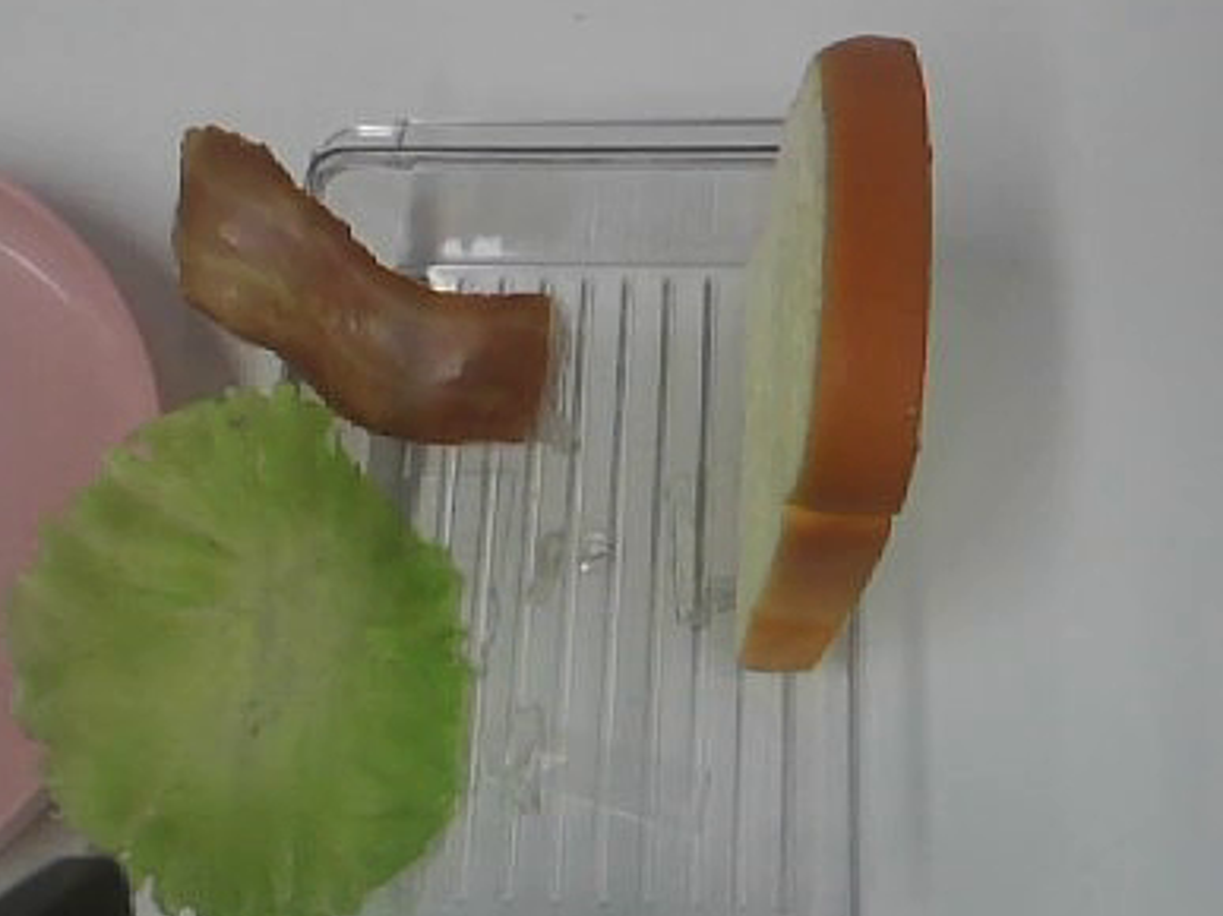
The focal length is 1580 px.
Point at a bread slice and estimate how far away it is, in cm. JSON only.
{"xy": [842, 254], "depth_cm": 26.4}
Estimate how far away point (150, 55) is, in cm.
44.1
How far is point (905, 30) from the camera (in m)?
0.429
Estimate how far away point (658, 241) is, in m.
0.416
